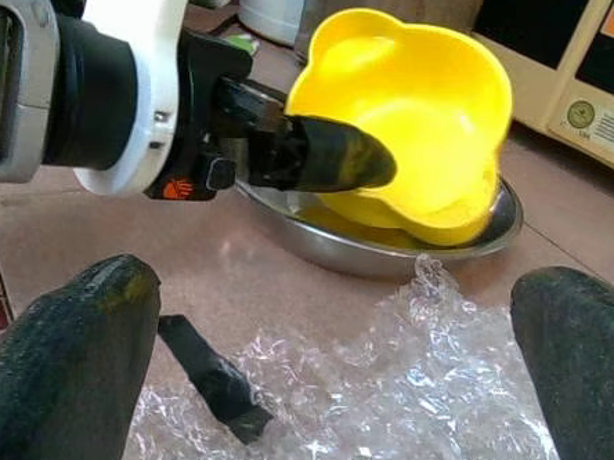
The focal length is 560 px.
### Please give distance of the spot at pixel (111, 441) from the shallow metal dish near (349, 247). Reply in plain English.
That's roughly 0.169 m.

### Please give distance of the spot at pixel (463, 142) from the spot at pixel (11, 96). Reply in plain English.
That's roughly 0.207 m.

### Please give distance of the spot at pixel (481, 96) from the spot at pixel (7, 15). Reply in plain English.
That's roughly 0.211 m.

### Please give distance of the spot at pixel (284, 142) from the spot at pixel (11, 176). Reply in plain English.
That's roughly 0.091 m.

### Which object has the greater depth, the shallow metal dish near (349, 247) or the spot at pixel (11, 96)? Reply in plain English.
The shallow metal dish near (349, 247) is deeper.

